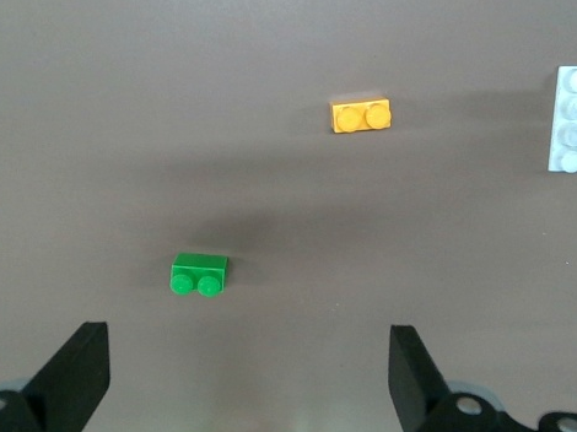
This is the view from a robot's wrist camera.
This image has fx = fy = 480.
Find the depth of the green brick.

Roughly 56.8cm.

How far sideways must you move the gripper to be aligned with the green brick?

Left by 8.8cm.

